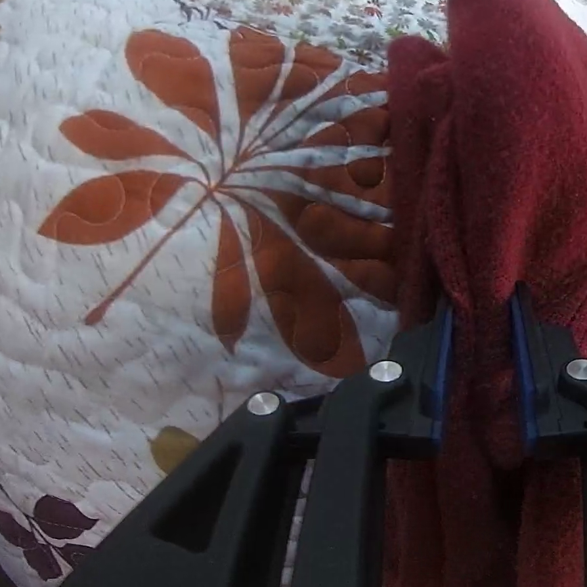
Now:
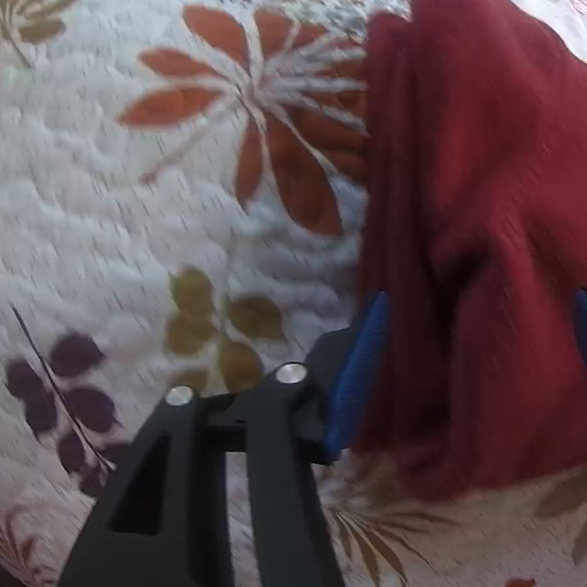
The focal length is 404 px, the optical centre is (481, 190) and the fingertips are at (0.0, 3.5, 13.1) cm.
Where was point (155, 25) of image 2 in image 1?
[87, 70]
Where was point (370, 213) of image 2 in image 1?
[404, 339]
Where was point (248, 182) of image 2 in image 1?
[231, 313]
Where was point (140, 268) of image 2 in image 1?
[108, 431]
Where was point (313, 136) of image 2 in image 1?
[317, 240]
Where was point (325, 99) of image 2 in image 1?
[332, 180]
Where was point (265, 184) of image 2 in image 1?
[256, 315]
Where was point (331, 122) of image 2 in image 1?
[343, 216]
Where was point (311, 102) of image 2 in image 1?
[312, 186]
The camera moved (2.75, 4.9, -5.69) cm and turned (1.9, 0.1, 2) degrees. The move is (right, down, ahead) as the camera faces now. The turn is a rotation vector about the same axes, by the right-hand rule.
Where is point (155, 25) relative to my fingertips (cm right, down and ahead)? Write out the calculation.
In image 1: (87, 70)
Lens distortion: too large to triangulate
Estimated depth ≈ 14.0 cm
Right of the camera ≈ -16.4 cm
Down from the camera ≈ -8.3 cm
From the fingertips = (right, down, depth) - fingertips = (-16.4, -8.3, 14.0) - (0.0, 3.5, 13.1) = (-16.4, -11.8, 0.9) cm
If I closed now, would that point be between the fingertips? no
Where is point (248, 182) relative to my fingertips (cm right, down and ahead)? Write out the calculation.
In image 1: (231, 313)
Lens distortion: too large to triangulate
Estimated depth ≈ 16.0 cm
Right of the camera ≈ -10.5 cm
Down from the camera ≈ -0.4 cm
From the fingertips = (right, down, depth) - fingertips = (-10.5, -0.4, 16.0) - (0.0, 3.5, 13.1) = (-10.5, -3.9, 2.9) cm
If I closed now, would that point be between the fingertips? no
